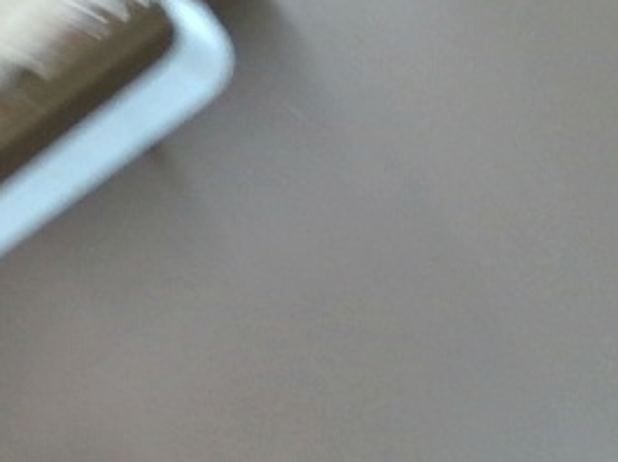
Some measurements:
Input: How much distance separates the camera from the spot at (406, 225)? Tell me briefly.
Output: Approximately 47.8cm.
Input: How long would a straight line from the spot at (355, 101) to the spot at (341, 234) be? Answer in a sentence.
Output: It's about 6.8cm.
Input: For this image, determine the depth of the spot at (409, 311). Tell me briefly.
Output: Around 48.0cm.
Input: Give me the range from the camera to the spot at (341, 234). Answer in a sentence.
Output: Its depth is about 47.2cm.
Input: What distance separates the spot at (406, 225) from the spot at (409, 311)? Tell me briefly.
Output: Around 4.4cm.
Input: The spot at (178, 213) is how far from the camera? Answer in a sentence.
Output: That's 45.8cm.
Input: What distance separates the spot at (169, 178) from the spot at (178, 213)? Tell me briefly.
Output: Close to 1.8cm.
